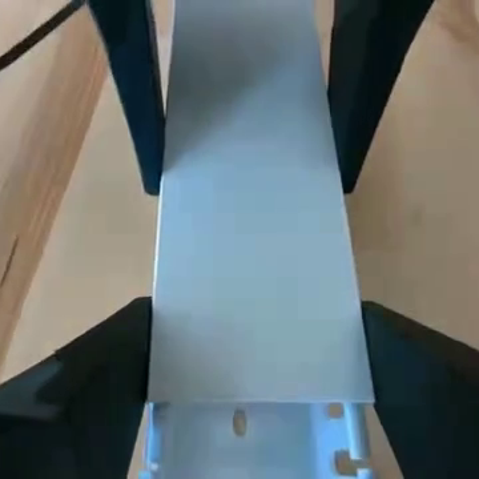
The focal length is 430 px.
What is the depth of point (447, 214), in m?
0.193
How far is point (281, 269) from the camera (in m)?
0.106
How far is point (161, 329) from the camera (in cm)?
9.9
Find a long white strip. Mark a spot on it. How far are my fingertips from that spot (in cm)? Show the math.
Where the fingertips would meet: at (256, 318), depth ~ 11.0 cm
Long white strip: at (258, 337), depth ~ 9.9 cm
Ahead = object depth - fingertip depth = 9.9 - 11.0 = -1.1 cm
Right of the fingertips ~ 0.0 cm
Down from the fingertips ~ 0.3 cm
Total distance = sqrt(ahead**2 + right**2 + down**2) = sqrt((-1.1)**2 + 0.0**2 + 0.3**2) = 1.1 cm
